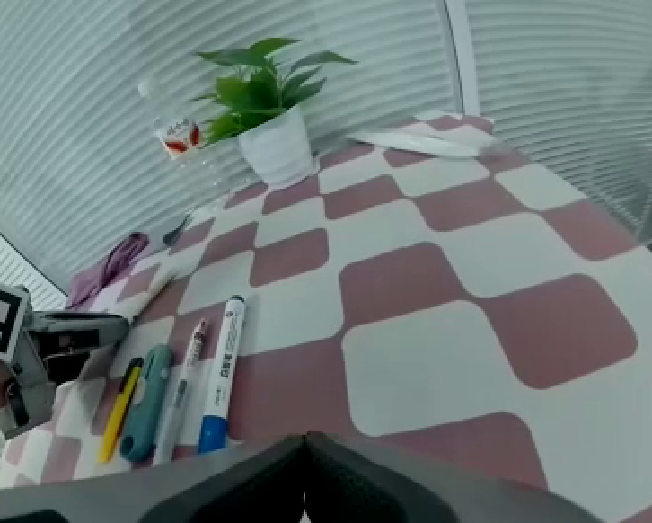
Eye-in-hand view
Check which of pixel 466,446 and pixel 146,367 is farther from the camera. Answer in JSON.
Answer: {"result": "pixel 146,367"}
Distance of pixel 518,108 from the lens in centimetres? Answer in JSON.
Answer: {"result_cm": 47.1}
From where the camera sits, does pixel 157,331 lie nearer than pixel 428,263? Answer in JSON.
Answer: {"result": false}
Work out how far pixel 232,148 is from the camera's viewpoint. (in centimetres) Answer in JSON.
Answer: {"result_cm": 45.9}
From where this photo was taken, how far away is pixel 124,148 in centimetres? Answer in JSON.
Answer: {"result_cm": 43.8}
